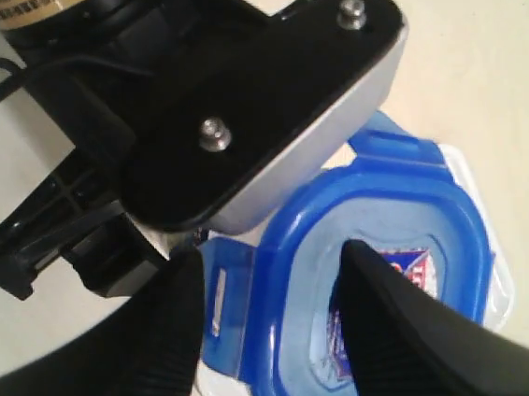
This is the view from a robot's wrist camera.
the black-and-silver plate_width (cm) = 3.1
real length of the black-and-silver plate (cm) = 7.0
